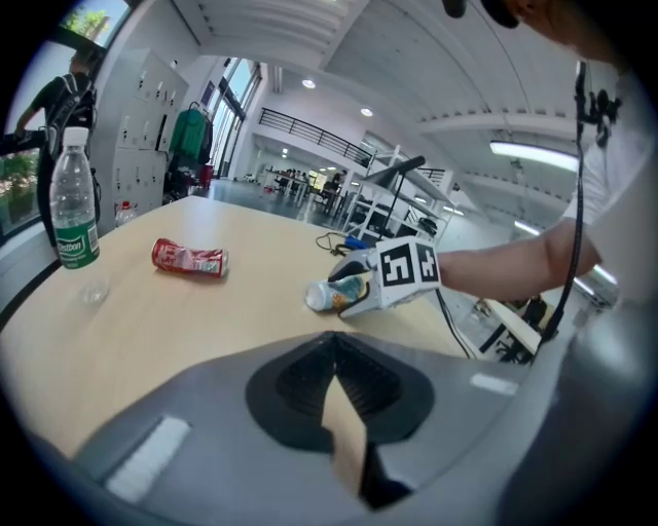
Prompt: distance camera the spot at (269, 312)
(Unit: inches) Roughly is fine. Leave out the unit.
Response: 9

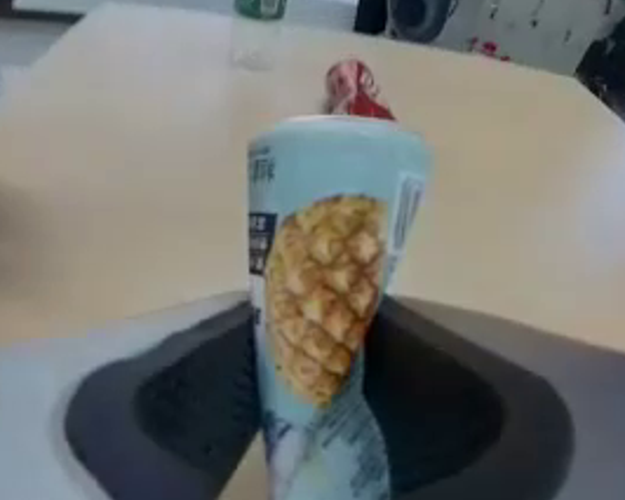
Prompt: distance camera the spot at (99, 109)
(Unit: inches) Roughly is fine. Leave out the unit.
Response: 12

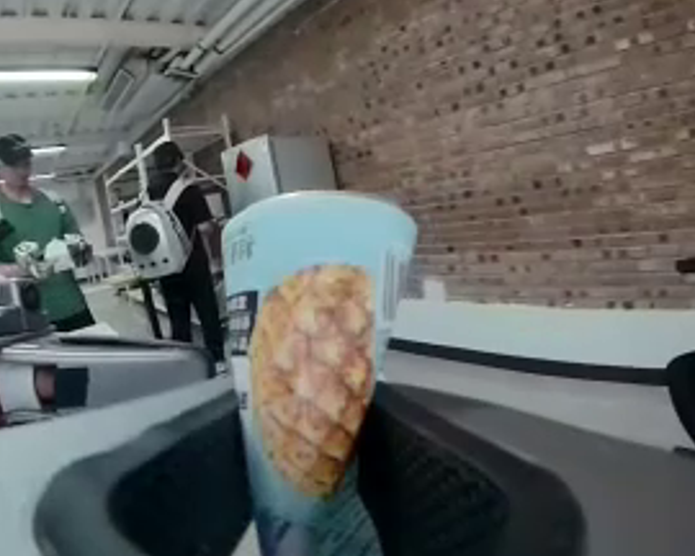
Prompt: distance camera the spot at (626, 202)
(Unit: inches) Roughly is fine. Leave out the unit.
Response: 57

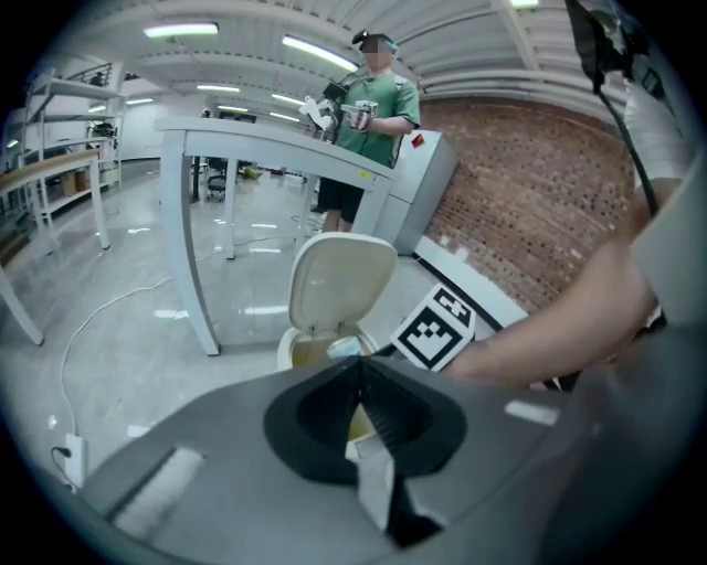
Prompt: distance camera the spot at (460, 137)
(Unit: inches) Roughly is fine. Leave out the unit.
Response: 60

